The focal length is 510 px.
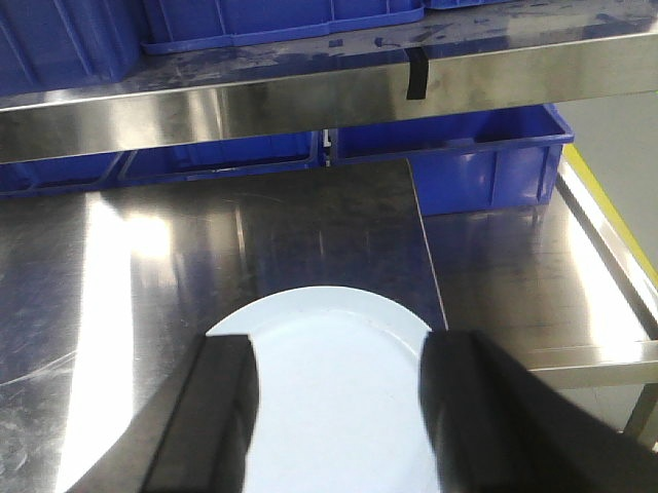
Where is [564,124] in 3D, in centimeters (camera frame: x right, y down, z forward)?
(47.5, -20.4, 102.7)

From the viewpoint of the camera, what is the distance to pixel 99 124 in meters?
0.519

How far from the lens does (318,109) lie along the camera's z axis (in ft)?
1.671

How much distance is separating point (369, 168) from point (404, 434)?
297mm

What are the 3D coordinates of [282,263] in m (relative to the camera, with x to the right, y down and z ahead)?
(-0.039, 0.032, 0.439)

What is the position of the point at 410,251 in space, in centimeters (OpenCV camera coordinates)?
(7.0, 2.1, 43.0)

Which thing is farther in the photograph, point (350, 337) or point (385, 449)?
point (350, 337)

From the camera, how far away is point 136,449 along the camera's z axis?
79 mm

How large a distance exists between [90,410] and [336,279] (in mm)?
198

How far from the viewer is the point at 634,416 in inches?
35.52

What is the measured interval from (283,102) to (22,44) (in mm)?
293

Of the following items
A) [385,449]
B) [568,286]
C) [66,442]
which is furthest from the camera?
[568,286]

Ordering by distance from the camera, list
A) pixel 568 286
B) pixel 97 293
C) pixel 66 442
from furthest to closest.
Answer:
pixel 568 286
pixel 97 293
pixel 66 442

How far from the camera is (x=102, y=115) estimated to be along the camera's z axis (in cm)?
51.3

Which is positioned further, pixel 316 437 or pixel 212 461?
pixel 316 437

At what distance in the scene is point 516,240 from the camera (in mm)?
1024

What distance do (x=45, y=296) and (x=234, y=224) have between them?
0.172m

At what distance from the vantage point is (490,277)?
3.139 feet

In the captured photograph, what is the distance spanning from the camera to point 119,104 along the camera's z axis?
50.5cm

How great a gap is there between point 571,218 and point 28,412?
1011 millimetres

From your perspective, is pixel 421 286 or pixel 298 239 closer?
pixel 421 286

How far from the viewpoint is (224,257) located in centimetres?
45.4

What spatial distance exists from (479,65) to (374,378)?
0.312 m
